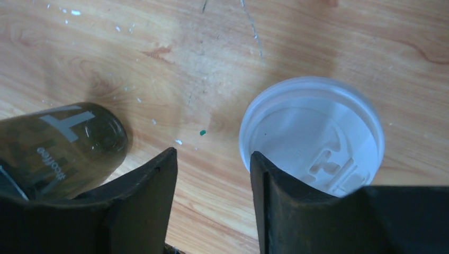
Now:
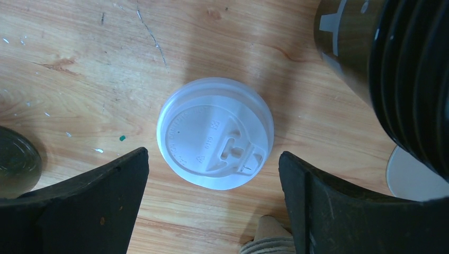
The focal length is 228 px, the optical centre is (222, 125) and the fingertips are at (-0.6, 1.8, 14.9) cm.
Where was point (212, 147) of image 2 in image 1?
[302, 158]
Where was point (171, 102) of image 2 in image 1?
[261, 100]
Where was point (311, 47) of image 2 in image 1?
out of view
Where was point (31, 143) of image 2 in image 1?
[122, 125]
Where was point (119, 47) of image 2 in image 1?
[216, 37]
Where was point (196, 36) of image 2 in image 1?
[302, 27]
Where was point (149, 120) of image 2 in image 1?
[233, 118]
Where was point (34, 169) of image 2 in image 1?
[121, 150]
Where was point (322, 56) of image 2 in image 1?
out of view
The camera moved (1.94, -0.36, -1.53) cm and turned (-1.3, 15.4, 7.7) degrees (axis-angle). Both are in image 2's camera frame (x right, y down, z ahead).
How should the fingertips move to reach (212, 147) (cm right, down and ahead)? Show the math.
In image 1: (302, 158)
Lens distortion: small
With the camera's turn undone = (302, 158) rotated by (1.3, -15.4, -7.7) degrees = (241, 145)
Parallax in x = 241 - 212 = 29 px
Pixels from centre = 241 - 222 = 19 px
Depth = (focal length * move right - pixels from centre * move ahead) / parallax = (228 * 1.94 - 19 * (-1.53)) / 29 = (442.32 - (-29.07)) / 29 = 471.39 / 29 = 16.3 cm
Right of the camera = (x - centre x) * depth / focal length = (212 - 222) * 16.3 / 228 = -0.7 cm
Down from the camera = (y - centre y) * depth / focal length = (147 - 125) * 16.3 / 228 = 1.6 cm
Offset = (right, down, depth) - fingertips = (-0.7, 1.6, 16.3) - (-0.6, 1.8, 14.9) = (-0.1, -0.2, 1.4) cm
Between the fingers? maybe
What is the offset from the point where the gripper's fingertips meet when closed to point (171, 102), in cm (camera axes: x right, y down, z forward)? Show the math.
In image 1: (261, 100)
Lens distortion: small
With the camera's turn undone = (261, 100) rotated by (1.3, -15.4, -7.7) degrees = (195, 94)
Parallax in x = 195 - 171 = 24 px
Pixels from centre = 195 - 222 = -27 px
Depth = (focal length * move right - pixels from centre * move ahead) / parallax = (228 * 1.94 - (-27) * (-1.53)) / 24 = (442.32 - 41.31) / 24 = 401.01 / 24 = 16.7 cm
Right of the camera = (x - centre x) * depth / focal length = (171 - 222) * 16.7 / 228 = -3.7 cm
Down from the camera = (y - centre y) * depth / focal length = (102 - 125) * 16.7 / 228 = -1.7 cm
Offset = (right, down, depth) - fingertips = (-3.7, -1.7, 16.7) - (-0.6, 1.8, 14.9) = (-3.1, -3.5, 1.8) cm
Between the fingers? no
